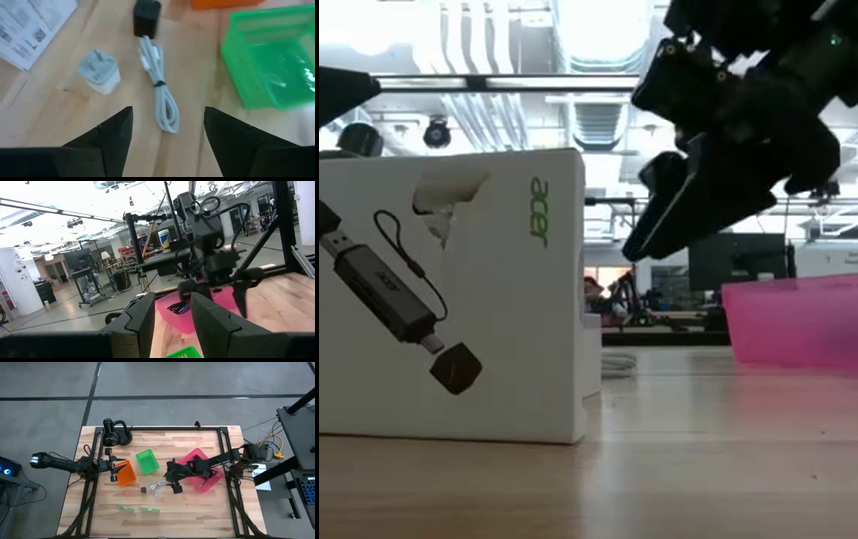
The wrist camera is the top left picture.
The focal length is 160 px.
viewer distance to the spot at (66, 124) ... 17.2cm
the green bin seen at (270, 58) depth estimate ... 22.5cm
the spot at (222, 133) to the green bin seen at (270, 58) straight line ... 20.2cm
